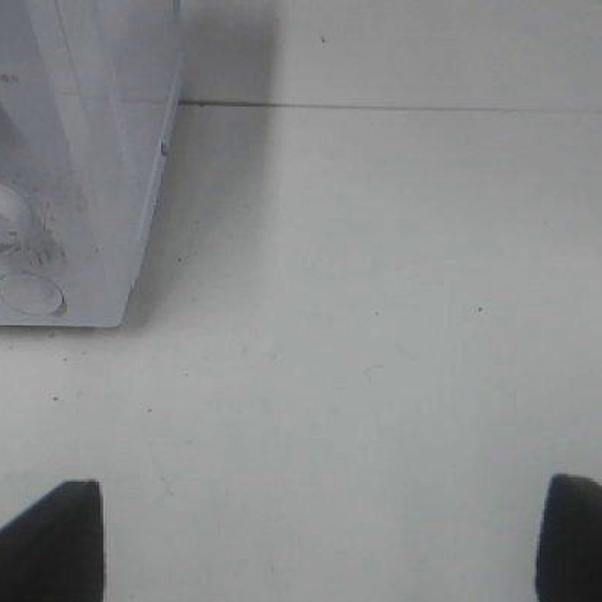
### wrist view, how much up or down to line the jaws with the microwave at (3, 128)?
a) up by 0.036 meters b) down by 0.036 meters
a)

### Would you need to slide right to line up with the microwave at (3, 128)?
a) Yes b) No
b)

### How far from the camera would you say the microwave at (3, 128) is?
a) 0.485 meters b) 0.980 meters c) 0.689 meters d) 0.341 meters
d)

